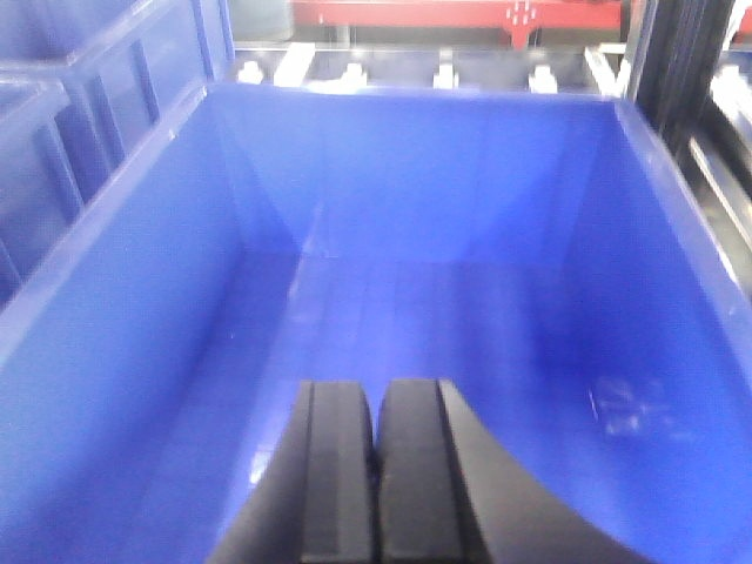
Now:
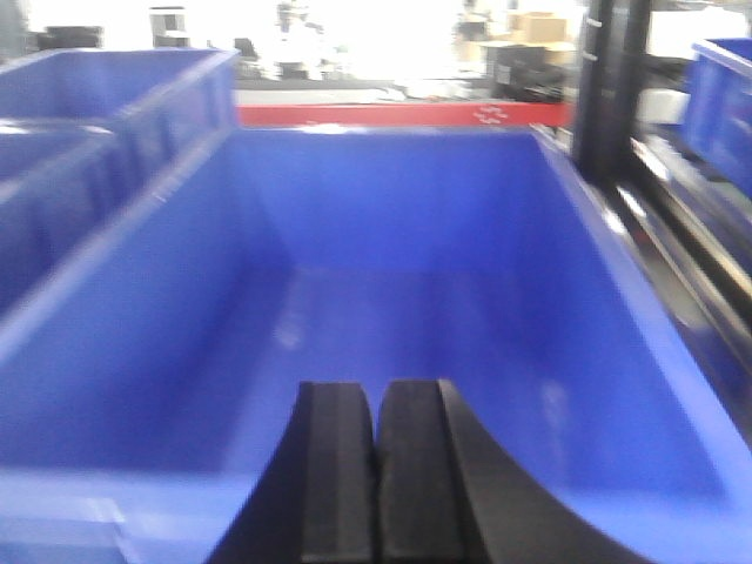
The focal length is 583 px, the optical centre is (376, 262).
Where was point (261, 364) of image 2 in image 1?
[254, 395]
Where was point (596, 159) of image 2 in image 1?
[660, 101]
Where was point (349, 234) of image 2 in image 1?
[363, 214]
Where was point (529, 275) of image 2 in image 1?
[587, 284]
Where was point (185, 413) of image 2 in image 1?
[159, 468]
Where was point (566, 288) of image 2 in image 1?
[654, 344]
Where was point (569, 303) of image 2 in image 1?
[657, 368]
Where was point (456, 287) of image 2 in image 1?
[492, 283]
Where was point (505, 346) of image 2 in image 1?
[554, 376]
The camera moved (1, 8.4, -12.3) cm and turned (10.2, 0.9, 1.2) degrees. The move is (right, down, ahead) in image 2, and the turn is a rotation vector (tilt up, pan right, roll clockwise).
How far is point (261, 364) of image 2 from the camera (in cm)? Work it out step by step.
Match in image 1: (254, 395)
Lens distortion: small
Corrected for the turn = (254, 395) rotated by (-10.2, -0.9, -1.2) degrees = (241, 514)
Shift in y = 514 - 364 = 150 px
Pixels from centre = 514 - 262 = 252 px
Depth = (focal length * move down - pixels from centre * move ahead) / shift = (583 * 8.4 - 252 * (-12.3)) / 150 = (4897.2 - (-3099.6)) / 150 = 7996.8 / 150 = 53.3 cm
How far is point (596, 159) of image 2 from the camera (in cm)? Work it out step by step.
Match in image 1: (660, 101)
Lens distortion: small
Corrected for the turn = (660, 101) rotated by (-10.2, -0.9, -1.2) degrees = (637, 204)
Shift in y = 204 - 159 = 45 px
Pixels from centre = 204 - 262 = -58 px
Depth = (focal length * move down - pixels from centre * move ahead) / shift = (583 * 8.4 - (-58) * (-12.3)) / 45 = (4897.2 - 713.4) / 45 = 4183.8 / 45 = 93.0 cm
